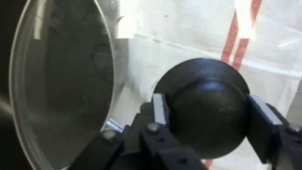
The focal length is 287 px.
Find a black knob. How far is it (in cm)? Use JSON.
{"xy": [210, 121], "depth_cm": 15.4}
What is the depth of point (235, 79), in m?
0.168
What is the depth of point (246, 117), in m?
0.157
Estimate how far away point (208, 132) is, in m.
0.155
